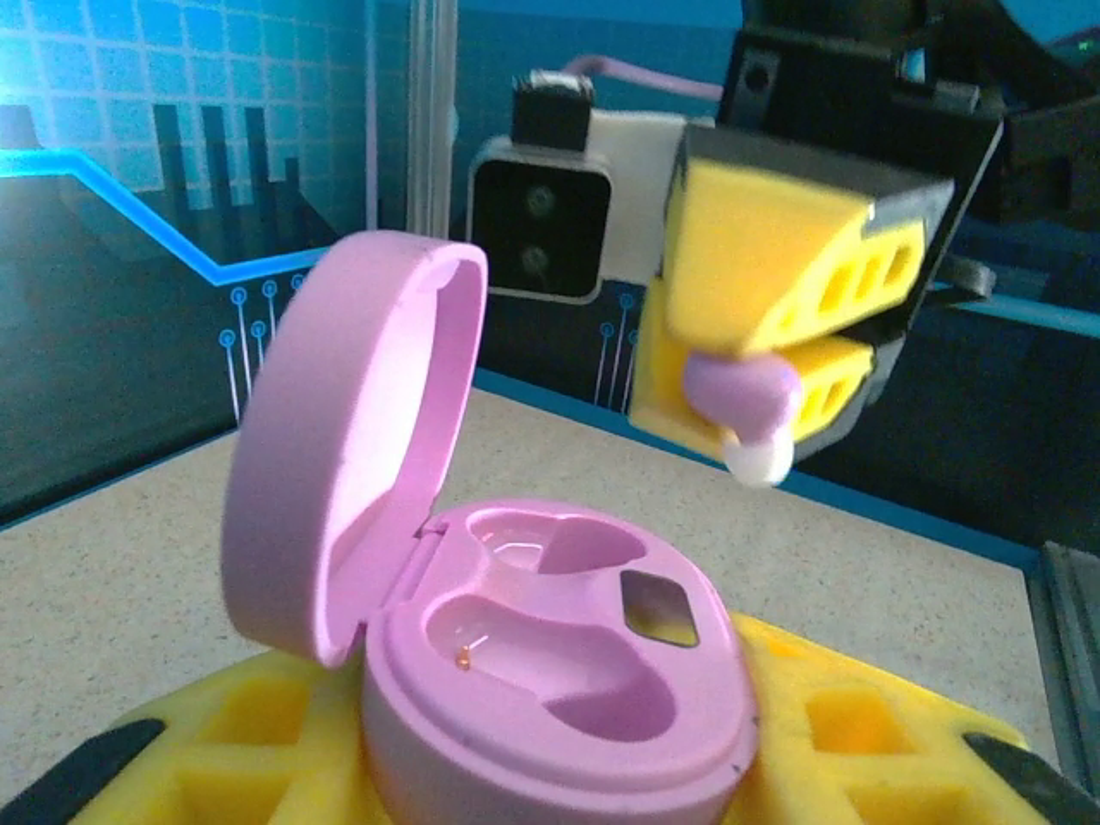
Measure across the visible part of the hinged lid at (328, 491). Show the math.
Real size ~ 3.8 cm
Endpoints: (277, 647), (414, 236)
Apparent size = sqrt((414 - 277)**2 + (647 - 236)**2) = 433 px
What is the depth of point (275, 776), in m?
0.054
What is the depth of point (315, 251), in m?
0.717
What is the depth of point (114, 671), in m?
0.395
